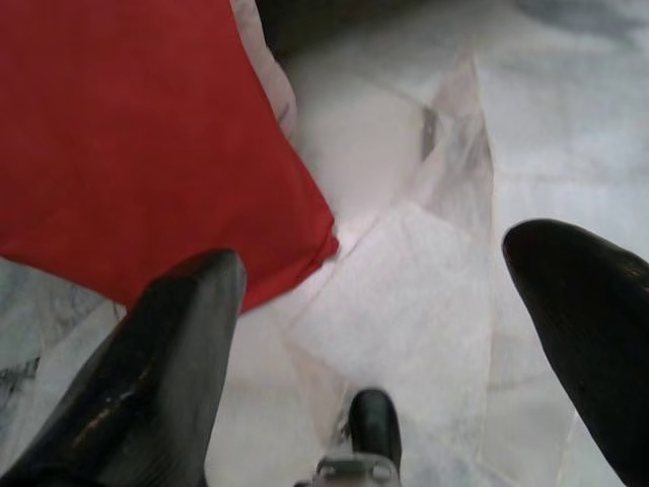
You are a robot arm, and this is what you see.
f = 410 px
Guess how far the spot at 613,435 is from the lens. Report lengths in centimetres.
The spot at 613,435 sits about 7.0 cm away.
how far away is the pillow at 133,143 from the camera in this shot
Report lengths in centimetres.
Its depth is about 38.4 cm.
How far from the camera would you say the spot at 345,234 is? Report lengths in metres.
Its depth is about 0.667 m.
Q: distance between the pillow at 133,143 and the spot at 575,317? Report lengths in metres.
I get 0.398 m.
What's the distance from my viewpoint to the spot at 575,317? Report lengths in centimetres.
Approximately 7.6 cm.
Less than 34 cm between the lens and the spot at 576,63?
no
